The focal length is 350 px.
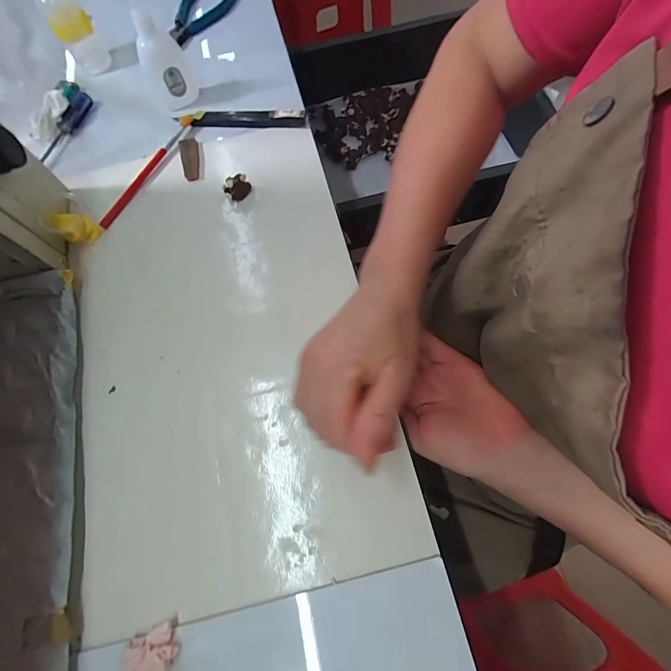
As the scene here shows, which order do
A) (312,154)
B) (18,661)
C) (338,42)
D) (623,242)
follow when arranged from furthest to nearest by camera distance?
(338,42) → (312,154) → (18,661) → (623,242)

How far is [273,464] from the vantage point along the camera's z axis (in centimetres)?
24.8

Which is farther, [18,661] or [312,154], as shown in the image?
[312,154]

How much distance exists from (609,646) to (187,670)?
68.1cm

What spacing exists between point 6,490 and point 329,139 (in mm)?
740

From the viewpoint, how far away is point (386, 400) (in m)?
0.196

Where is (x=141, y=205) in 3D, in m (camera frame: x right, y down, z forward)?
(-0.183, -0.123, 0.330)

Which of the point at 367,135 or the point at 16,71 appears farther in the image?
the point at 367,135

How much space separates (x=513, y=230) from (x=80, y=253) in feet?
1.163

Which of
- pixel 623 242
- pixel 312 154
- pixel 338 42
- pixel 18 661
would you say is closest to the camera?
pixel 623 242

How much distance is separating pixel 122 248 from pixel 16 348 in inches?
4.52

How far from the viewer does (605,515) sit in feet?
0.724

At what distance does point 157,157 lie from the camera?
342 mm

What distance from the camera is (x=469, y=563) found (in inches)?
14.71

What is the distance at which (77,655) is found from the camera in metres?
0.213

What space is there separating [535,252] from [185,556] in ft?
0.974

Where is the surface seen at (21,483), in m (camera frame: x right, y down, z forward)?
(-0.213, 0.101, 0.237)

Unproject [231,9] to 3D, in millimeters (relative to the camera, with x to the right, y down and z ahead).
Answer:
(-123, -388, 417)

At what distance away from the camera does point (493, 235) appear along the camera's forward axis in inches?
8.07

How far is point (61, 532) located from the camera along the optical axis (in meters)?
0.228

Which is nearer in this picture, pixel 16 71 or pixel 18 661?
pixel 18 661

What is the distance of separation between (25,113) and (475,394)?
0.499 metres

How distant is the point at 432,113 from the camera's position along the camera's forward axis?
258mm
